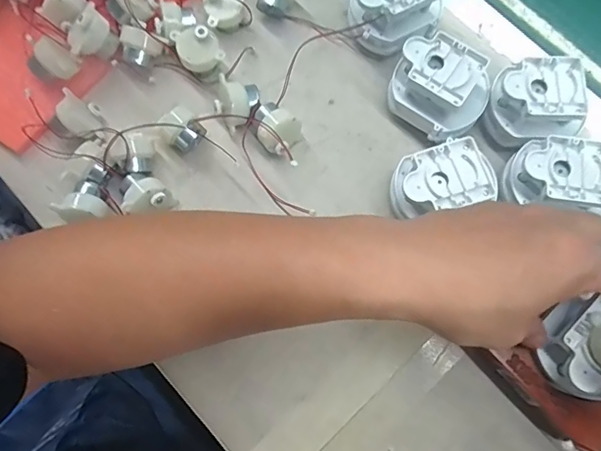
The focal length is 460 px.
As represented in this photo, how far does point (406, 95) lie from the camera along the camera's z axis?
34.4 cm

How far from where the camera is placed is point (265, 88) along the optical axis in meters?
0.374

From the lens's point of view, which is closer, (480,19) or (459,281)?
(459,281)

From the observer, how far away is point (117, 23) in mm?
362

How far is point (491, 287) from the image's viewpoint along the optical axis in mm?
213

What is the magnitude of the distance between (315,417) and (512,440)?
0.437ft

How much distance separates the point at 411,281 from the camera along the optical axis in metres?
0.214

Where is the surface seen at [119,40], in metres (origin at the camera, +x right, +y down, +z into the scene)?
(-0.138, -0.141, 0.353)

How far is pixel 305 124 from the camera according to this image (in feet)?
1.181

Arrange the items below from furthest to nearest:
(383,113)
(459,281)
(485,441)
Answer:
(383,113)
(485,441)
(459,281)

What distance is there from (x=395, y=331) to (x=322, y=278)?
0.439 feet

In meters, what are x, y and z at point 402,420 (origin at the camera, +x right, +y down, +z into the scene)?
(0.070, 0.134, 0.320)

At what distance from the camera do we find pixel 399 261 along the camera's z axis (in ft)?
0.708

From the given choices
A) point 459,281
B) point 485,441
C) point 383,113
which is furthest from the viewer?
point 383,113

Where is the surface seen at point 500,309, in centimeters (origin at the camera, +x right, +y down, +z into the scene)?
(9.3, 3.9, 21.7)

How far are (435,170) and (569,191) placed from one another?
87mm

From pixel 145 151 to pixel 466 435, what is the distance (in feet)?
0.988

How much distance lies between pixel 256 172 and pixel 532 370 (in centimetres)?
23.0

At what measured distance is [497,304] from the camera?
216 millimetres

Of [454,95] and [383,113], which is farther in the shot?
[383,113]

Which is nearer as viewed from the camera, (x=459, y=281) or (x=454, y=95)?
(x=459, y=281)

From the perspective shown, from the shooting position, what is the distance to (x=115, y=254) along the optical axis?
231 millimetres

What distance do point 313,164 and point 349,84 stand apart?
0.244 feet
